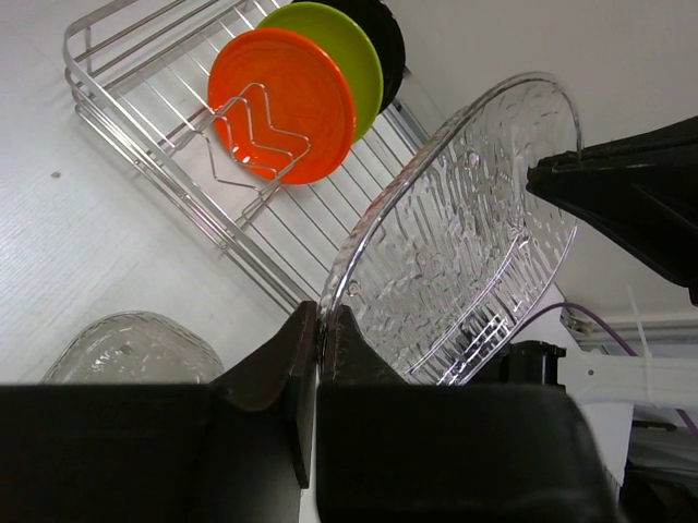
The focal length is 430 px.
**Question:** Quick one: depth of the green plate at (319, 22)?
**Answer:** I'd say 16.1 in.

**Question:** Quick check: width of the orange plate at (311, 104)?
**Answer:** It measures about 5.9 in.

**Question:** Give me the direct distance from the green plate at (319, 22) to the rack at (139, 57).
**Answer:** approx 7.1 in

